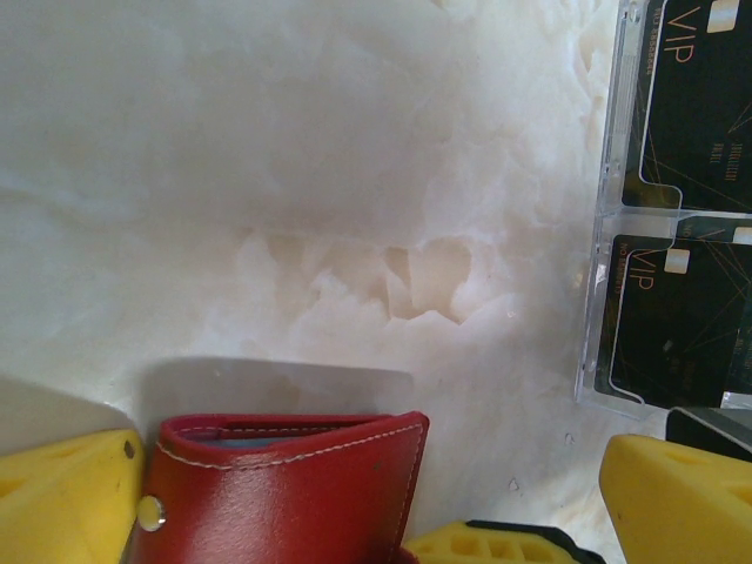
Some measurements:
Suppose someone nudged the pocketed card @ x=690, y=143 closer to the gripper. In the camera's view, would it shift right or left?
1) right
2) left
2
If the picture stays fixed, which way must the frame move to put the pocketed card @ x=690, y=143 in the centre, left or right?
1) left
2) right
2
